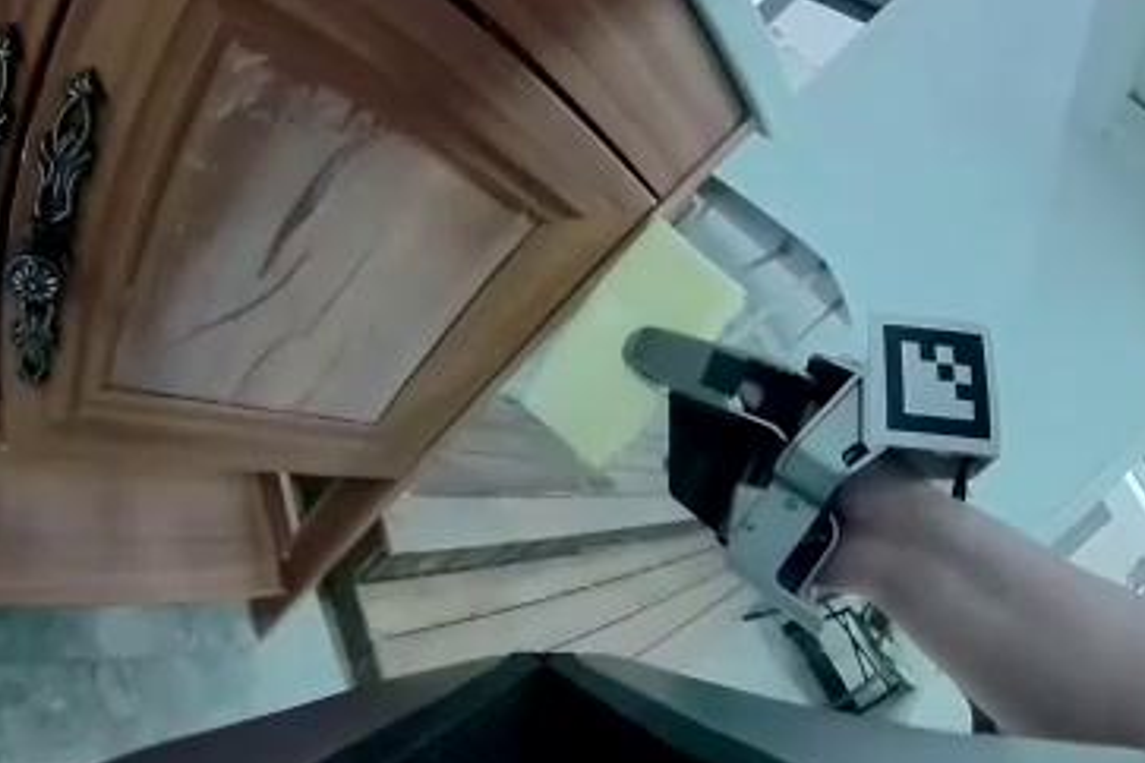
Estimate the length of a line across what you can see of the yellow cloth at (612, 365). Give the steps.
Actual size ≈ 13.9 cm
Edges: (555, 432), (706, 258)
Size in the image = √((706 − 555)² + (432 − 258)²) = 230 px
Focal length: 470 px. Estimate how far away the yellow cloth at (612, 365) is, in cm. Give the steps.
Depth = focal length × actual size / size in the image = 470 × 13.9 / 230 = 28.4 cm
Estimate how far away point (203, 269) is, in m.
0.182
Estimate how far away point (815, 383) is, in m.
0.207
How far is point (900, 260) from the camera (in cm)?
176.1
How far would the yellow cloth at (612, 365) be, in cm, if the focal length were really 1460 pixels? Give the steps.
Depth = focal length × actual size / size in the image = 1460 × 13.9 / 230 = 88.2 cm
